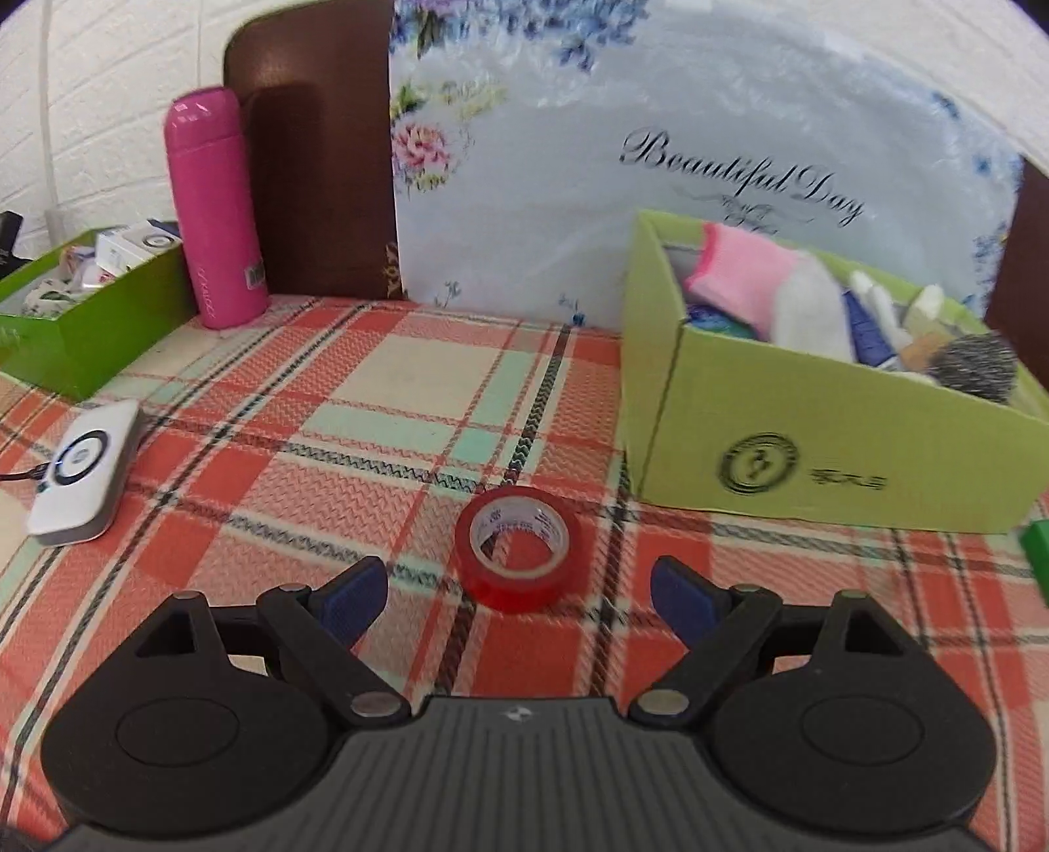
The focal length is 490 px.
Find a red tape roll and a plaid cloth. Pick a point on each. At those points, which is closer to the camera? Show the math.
Red tape roll: pixel (511, 507), depth ~ 18.8 cm
Plaid cloth: pixel (318, 436), depth ~ 23.1 cm
Compare the depths: 18.8 < 23.1
Closer: red tape roll
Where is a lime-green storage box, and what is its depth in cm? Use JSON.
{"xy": [745, 427], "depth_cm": 17.1}
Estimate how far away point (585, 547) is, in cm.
19.2
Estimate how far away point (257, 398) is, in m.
0.25
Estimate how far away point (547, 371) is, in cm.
28.4
